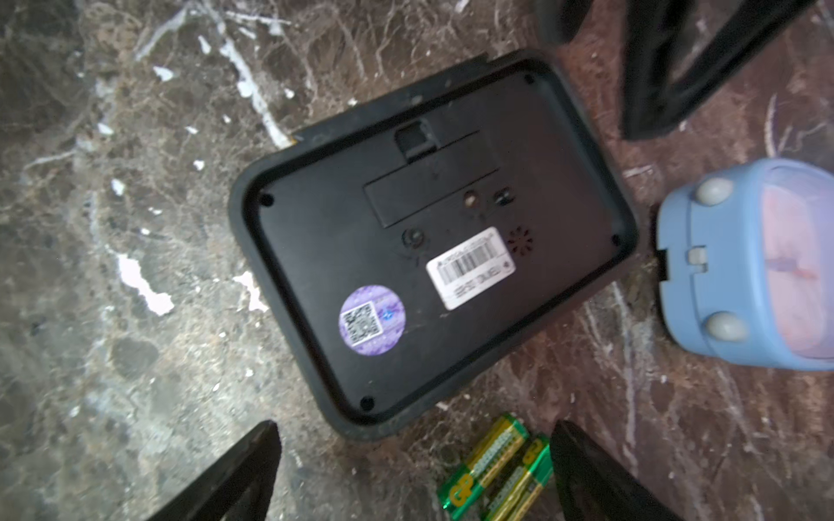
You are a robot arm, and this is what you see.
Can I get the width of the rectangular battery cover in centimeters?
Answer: 9.3 centimetres
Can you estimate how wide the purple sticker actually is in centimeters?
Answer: 2.4 centimetres
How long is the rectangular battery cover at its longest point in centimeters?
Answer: 14.1 centimetres
